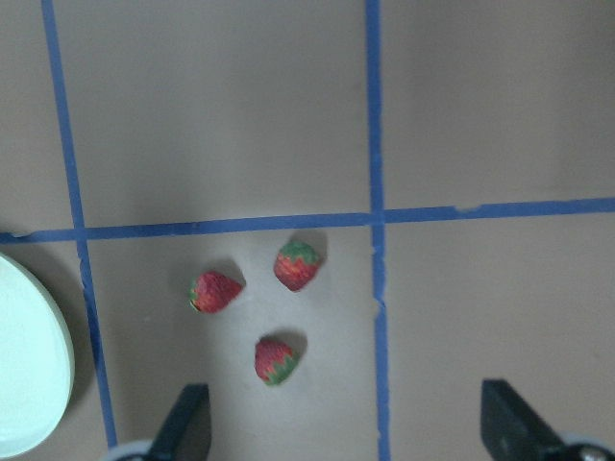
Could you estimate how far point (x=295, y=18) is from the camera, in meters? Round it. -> around 0.30 m
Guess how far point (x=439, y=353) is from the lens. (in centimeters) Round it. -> around 33 cm
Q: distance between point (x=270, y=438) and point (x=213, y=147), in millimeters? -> around 240 mm
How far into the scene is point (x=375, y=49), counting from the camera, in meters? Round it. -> around 0.30 m
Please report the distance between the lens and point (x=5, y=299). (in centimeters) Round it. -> around 37 cm
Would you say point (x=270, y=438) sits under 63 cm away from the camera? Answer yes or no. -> yes
